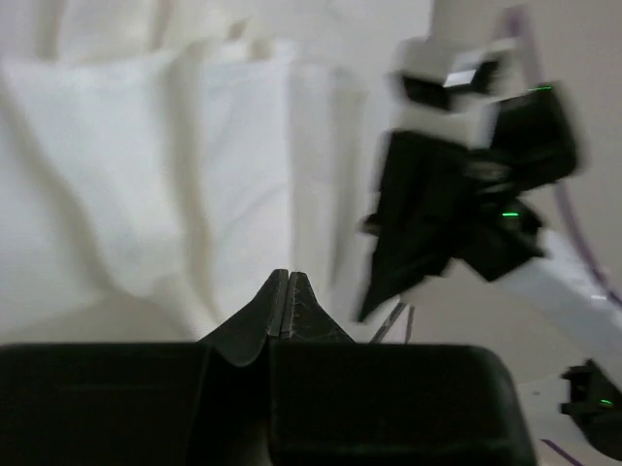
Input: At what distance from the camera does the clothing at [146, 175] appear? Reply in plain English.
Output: The clothing at [146, 175] is at a depth of 8.0 in.
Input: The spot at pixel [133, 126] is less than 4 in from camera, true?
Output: no
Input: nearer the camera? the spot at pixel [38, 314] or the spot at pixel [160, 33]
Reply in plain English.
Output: Comparing the spot at pixel [38, 314] with the spot at pixel [160, 33], the nearer to the camera is the spot at pixel [38, 314].
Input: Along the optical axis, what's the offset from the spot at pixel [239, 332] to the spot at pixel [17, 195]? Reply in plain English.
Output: The extra depth of the spot at pixel [17, 195] over the spot at pixel [239, 332] is 2.6 in.
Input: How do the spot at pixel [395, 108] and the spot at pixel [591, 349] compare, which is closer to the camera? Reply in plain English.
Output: Out of the spot at pixel [395, 108] and the spot at pixel [591, 349], closest to the camera is the spot at pixel [591, 349].
